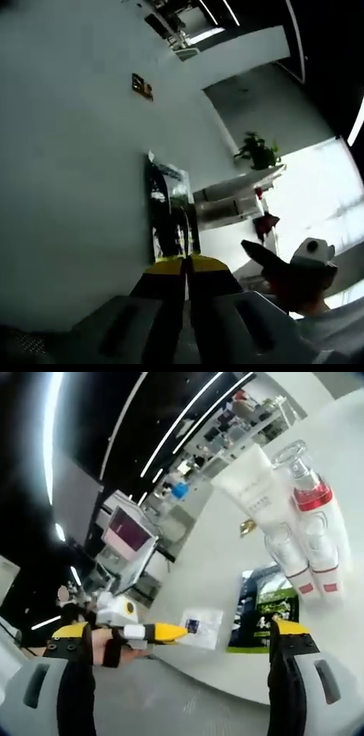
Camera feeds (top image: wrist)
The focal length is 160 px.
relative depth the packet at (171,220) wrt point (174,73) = -34.1 cm.
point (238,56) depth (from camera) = 203.1 cm.
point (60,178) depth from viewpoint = 11.1 cm.
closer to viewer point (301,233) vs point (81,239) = Point (81,239).
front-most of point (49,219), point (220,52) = Point (49,219).
